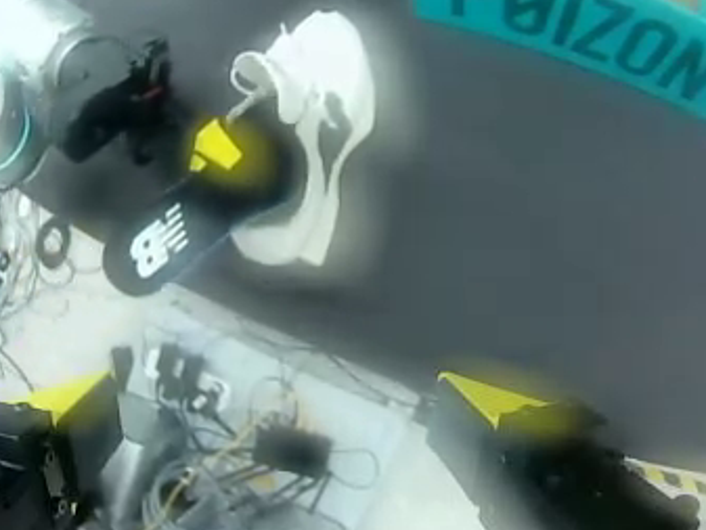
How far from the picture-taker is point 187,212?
0.318 m

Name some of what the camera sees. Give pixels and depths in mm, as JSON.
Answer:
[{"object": "shoe", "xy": [321, 109], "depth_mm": 391}]

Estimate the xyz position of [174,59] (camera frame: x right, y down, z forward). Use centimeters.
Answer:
(-23.6, -27.8, 51.8)

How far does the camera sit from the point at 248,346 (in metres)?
1.153

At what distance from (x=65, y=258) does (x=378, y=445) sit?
1.277m

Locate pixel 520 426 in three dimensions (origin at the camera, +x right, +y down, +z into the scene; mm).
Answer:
(36, 34, 85)

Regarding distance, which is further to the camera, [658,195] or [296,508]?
[296,508]

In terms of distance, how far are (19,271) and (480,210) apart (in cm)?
180.2

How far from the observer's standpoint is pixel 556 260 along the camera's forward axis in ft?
1.383

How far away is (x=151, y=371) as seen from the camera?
114.7 centimetres

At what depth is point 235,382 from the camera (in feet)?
3.745

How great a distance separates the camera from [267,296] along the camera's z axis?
0.471 meters

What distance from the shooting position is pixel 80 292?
4.554ft

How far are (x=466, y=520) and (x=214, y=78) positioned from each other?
4.066 ft

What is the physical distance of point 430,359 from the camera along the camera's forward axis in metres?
0.438

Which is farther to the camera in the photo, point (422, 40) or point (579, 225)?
point (422, 40)

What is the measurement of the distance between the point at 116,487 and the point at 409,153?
1.109m
